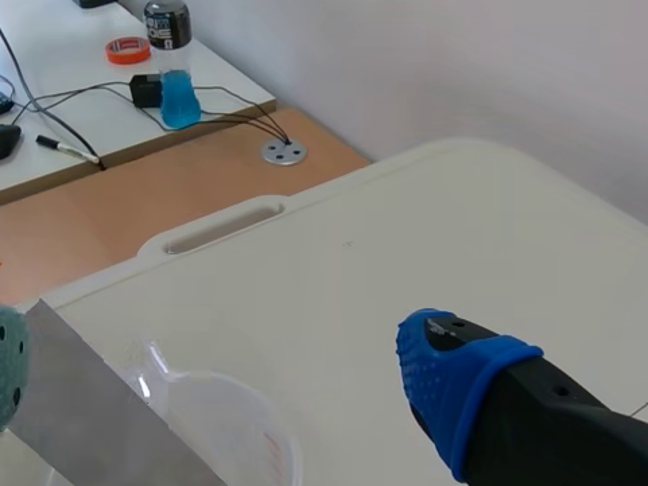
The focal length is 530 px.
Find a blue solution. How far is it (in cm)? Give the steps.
Pixel: (181, 108)
Endpoints: (180, 70), (180, 128)
Span in the image = 128 - 70 = 58 px
True span ≈ 9.1 cm
Distance from the camera = focal length * true span / span in the image = 530 * 9.1 / 58 = 83.2 cm
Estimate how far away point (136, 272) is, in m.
0.375
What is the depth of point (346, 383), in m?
0.318
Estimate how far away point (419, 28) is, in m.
0.659
